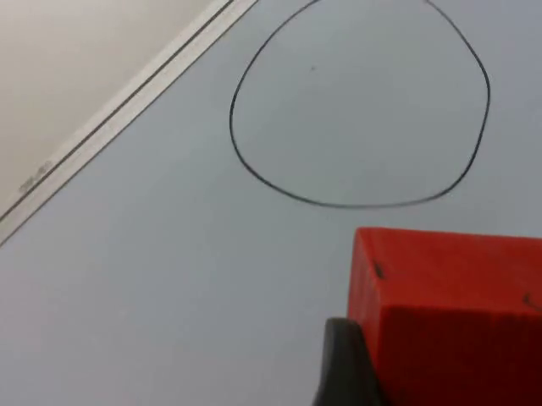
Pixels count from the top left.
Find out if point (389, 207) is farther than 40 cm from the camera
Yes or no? no
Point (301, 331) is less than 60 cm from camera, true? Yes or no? yes
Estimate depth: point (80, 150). I'd estimate 28.9 cm.
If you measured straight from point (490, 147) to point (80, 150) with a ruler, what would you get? approx 22.4 cm
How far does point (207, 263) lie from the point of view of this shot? 27.6 cm.
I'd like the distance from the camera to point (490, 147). Roughly 27.8 cm from the viewpoint.
